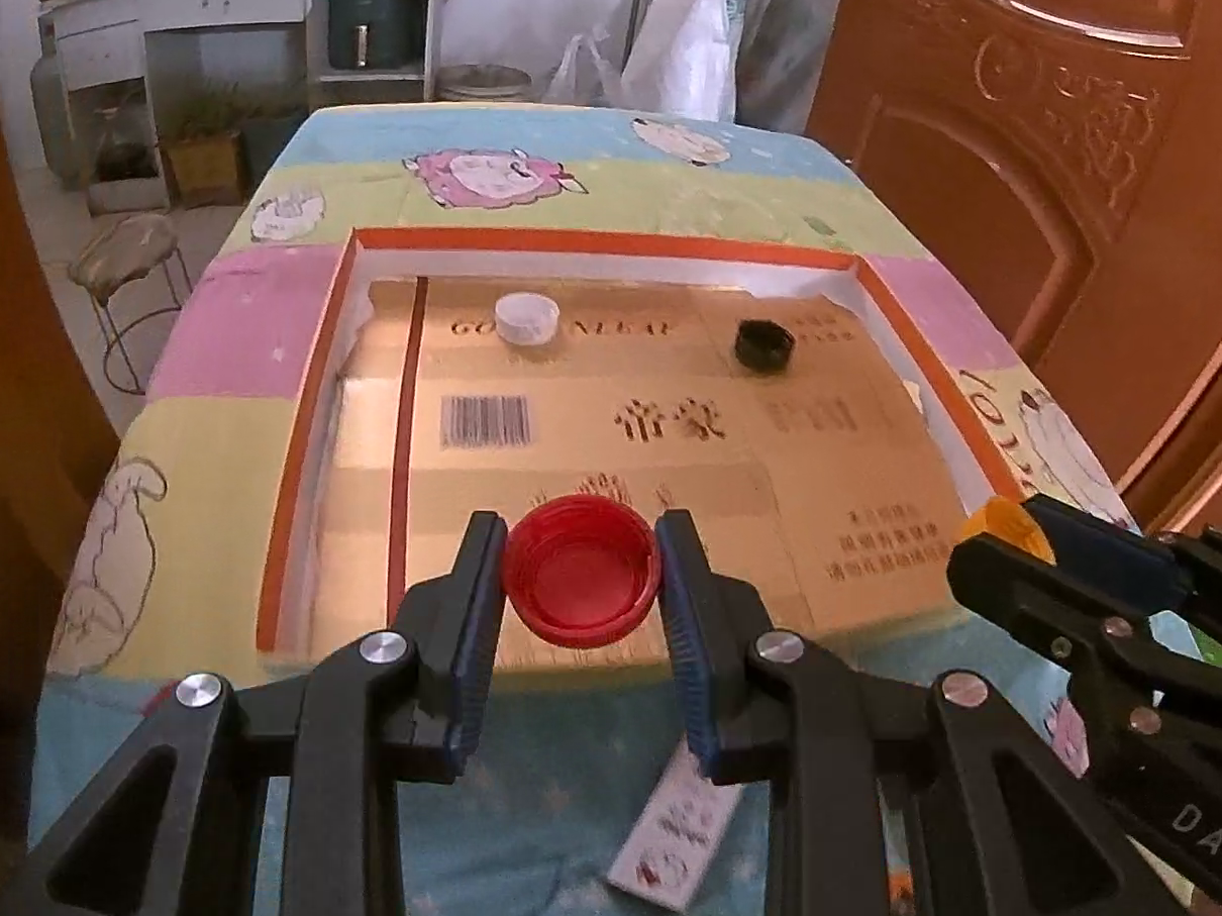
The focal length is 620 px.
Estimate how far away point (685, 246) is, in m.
0.338
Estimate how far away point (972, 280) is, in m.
0.690
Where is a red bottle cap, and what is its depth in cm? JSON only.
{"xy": [581, 580], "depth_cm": 11.8}
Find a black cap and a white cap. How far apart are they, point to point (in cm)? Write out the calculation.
Black cap: at (765, 344), depth ≈ 30.2 cm
White cap: at (526, 320), depth ≈ 29.3 cm
Gap across the image ≈ 11.8 cm
Depth gap = 30.2 - 29.3 = 0.9 cm
Distance = √(gap across the image² + depth gap²) = √(11.8² + 0.9²) = 11.8 cm
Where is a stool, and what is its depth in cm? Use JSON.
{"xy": [124, 268], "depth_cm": 90.3}
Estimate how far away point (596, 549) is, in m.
0.121
